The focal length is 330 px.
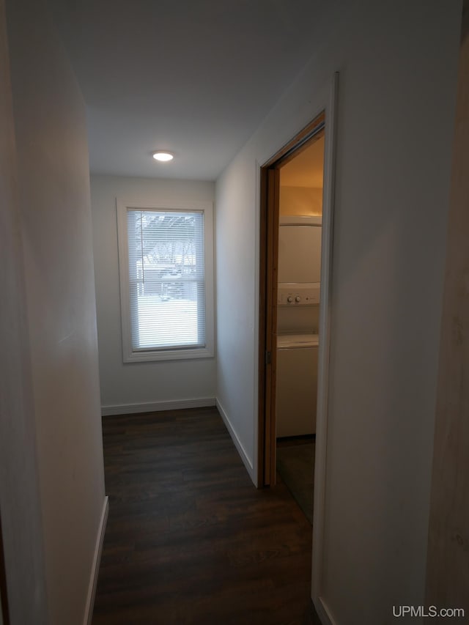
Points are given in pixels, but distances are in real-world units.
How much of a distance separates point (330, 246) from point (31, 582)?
4.33ft

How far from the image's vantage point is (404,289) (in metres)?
0.98

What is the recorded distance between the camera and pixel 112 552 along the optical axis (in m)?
1.93

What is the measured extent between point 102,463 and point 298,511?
1.34 meters

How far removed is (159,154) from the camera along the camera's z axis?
9.04ft

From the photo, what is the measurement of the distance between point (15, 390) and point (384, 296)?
3.28ft

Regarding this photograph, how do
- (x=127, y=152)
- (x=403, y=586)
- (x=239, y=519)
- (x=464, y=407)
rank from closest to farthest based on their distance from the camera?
(x=464, y=407), (x=403, y=586), (x=239, y=519), (x=127, y=152)

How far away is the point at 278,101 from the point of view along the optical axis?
1.88 m

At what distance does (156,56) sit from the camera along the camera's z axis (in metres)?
1.49

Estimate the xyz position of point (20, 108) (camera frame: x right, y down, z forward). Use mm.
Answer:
(-559, -533, 871)

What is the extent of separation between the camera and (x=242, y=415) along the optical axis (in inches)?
113

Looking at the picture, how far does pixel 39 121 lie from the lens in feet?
3.40

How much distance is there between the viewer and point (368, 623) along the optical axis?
3.92ft

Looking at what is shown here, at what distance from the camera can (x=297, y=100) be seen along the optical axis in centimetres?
165

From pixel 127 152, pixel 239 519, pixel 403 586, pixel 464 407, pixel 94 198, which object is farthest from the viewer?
pixel 94 198

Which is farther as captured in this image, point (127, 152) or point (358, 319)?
point (127, 152)

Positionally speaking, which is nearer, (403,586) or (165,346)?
(403,586)

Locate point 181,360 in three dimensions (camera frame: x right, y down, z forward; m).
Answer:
(-0.61, 0.55, 3.86)

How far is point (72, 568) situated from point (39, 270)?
1121 mm

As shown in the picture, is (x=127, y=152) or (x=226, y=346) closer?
(x=127, y=152)

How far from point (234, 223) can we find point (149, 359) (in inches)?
72.1

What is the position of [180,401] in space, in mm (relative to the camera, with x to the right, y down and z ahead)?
(-627, 1040, 3887)

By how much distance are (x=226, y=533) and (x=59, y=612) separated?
1.18m
